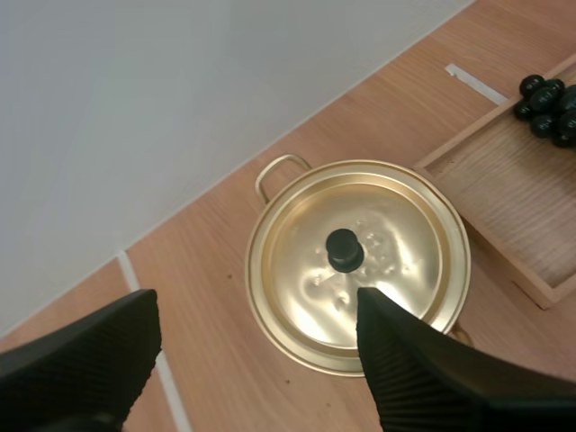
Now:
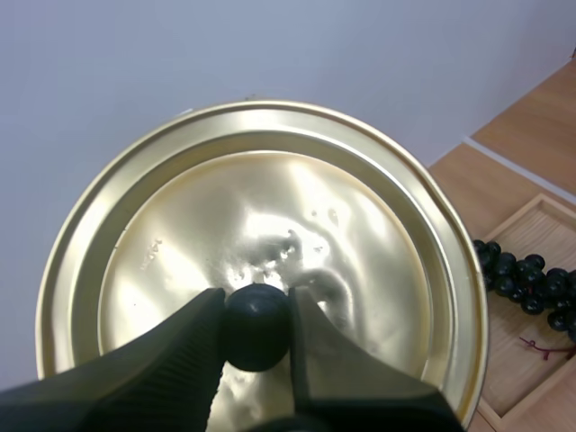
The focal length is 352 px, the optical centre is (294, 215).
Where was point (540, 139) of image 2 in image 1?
out of view
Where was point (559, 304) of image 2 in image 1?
out of view
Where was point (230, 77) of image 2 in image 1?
out of view
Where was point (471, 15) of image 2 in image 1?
out of view
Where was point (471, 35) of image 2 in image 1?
out of view
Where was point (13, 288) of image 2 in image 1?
out of view
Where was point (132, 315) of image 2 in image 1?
out of view
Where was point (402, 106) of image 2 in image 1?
out of view
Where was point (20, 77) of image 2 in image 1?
out of view
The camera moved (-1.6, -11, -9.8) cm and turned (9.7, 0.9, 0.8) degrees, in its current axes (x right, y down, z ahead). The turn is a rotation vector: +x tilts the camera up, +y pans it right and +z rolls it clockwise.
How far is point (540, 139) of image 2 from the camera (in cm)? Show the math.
Match in image 1: out of view, so can't triangulate
Estimated depth ≈ 54.7 cm
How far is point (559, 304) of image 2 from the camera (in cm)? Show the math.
Match in image 1: out of view, so can't triangulate
Estimated depth ≈ 37.3 cm
